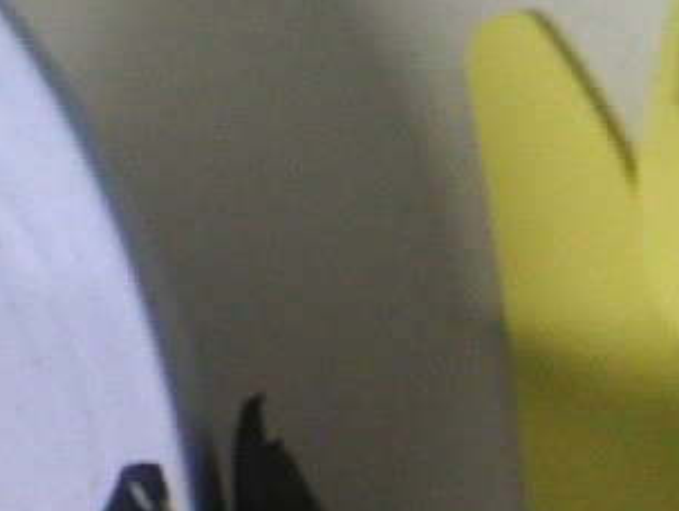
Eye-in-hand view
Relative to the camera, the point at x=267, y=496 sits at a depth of 101 mm.
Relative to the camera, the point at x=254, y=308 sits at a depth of 169 mm.
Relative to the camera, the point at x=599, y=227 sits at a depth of 135 mm.
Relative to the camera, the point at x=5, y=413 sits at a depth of 142 mm.
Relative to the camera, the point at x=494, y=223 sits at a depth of 144 mm.
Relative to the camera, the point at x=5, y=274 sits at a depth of 143 mm.
